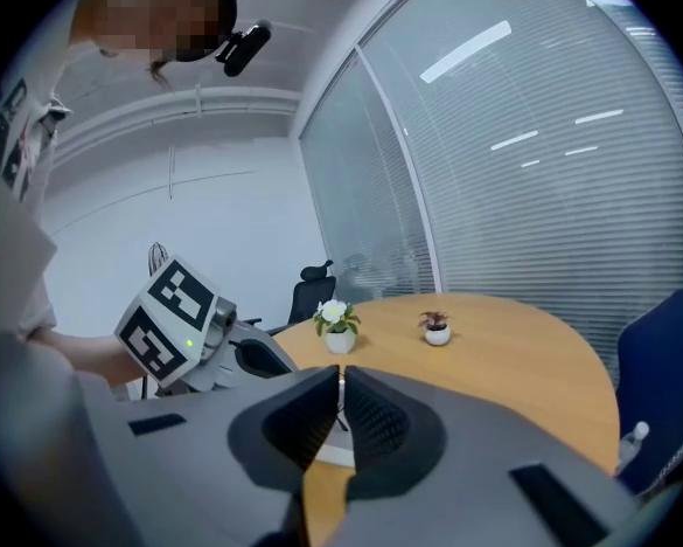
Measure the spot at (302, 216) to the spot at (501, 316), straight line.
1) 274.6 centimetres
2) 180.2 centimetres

2

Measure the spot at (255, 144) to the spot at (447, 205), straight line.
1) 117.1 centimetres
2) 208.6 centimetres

2

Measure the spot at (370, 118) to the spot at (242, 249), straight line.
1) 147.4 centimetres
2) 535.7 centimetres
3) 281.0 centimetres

1

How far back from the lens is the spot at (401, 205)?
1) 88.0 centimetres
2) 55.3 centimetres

1

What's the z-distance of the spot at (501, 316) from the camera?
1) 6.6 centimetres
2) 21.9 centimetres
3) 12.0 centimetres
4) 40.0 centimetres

4

